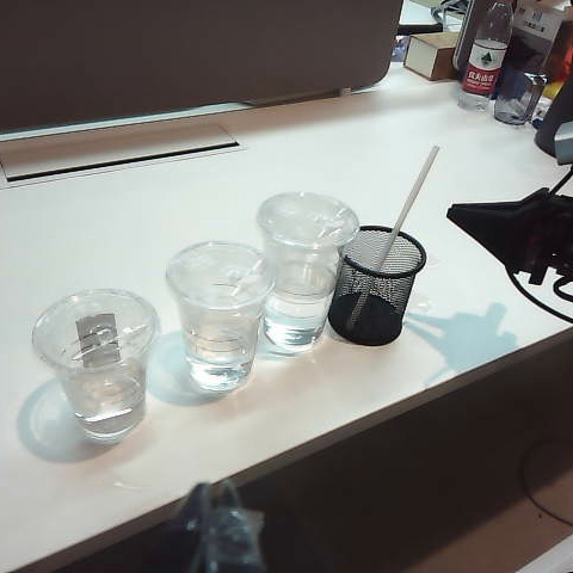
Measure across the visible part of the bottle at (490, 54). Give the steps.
Physical span: about 6.3 cm
Endpoints: (472, 49), (503, 59)
Span in pixels = sqrt((503 - 472)^2 + (59 - 49)^2) = 33 px
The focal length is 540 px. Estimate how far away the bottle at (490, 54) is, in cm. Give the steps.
Depth = focal length * physical span / span in pixels = 540 * 6.3 / 33 = 103.1 cm
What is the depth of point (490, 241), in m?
0.504
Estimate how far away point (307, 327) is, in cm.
55.1
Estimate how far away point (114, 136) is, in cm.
93.5
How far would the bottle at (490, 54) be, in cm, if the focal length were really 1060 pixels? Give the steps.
Depth = focal length * physical span / span in pixels = 1060 * 6.3 / 33 = 202.4 cm
